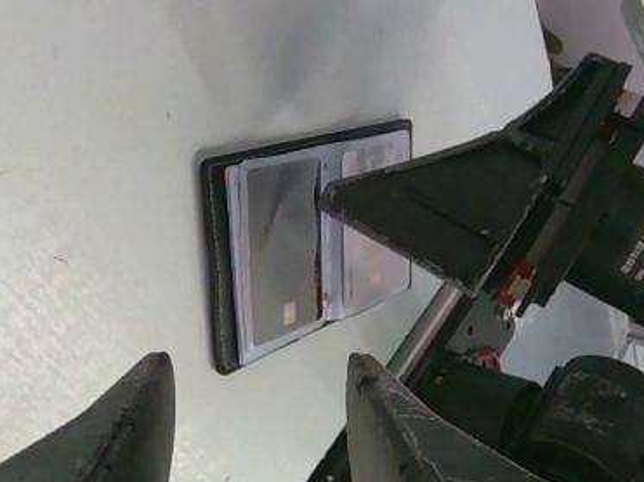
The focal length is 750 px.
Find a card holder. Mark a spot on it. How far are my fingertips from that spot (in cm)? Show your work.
Where the fingertips would meet: at (258, 369), depth ≈ 14.9 cm
Card holder: at (301, 273), depth ≈ 38.6 cm
Forward = object depth - fingertip depth = 38.6 - 14.9 = 23.7 cm
Right of the fingertips ≈ 2.0 cm
Down from the fingertips ≈ -2.2 cm
Straight-line distance = sqrt(forward^2 + right^2 + down^2) = sqrt(23.7^2 + 2.0^2 + (-2.2)^2) = 23.9 cm
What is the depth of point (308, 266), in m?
0.387
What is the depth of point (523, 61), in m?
0.526
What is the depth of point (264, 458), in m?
0.400
